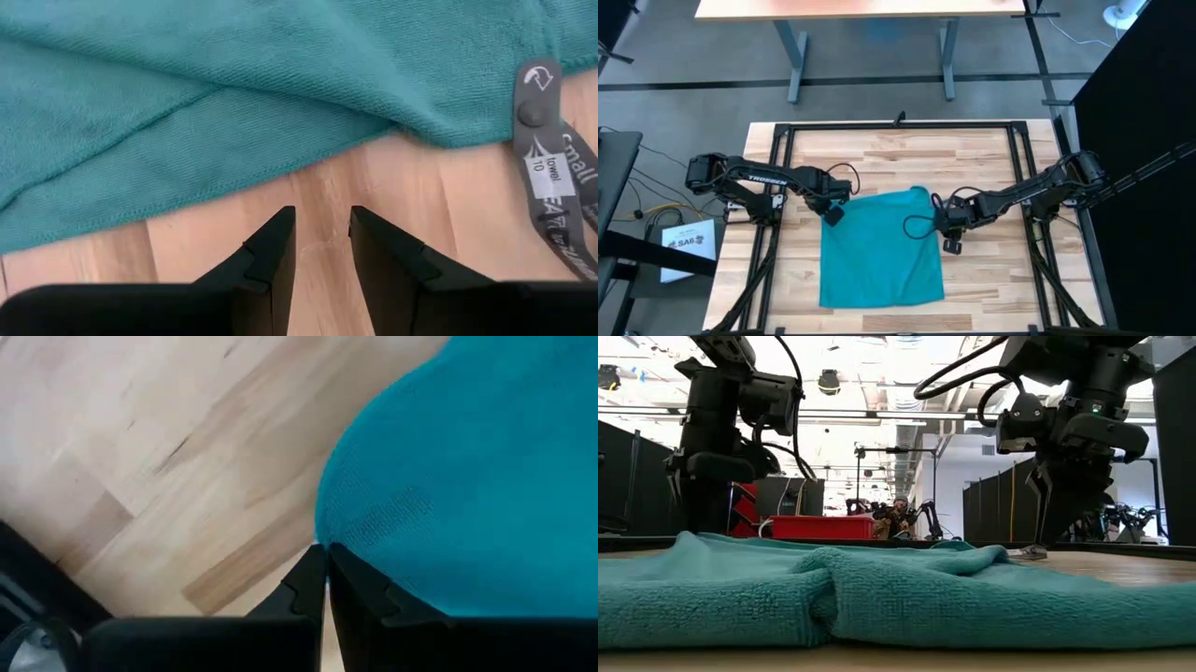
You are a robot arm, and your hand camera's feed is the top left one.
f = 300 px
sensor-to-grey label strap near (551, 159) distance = 119 millimeters
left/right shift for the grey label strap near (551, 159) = 90 millimeters right
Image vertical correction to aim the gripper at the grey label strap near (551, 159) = Up
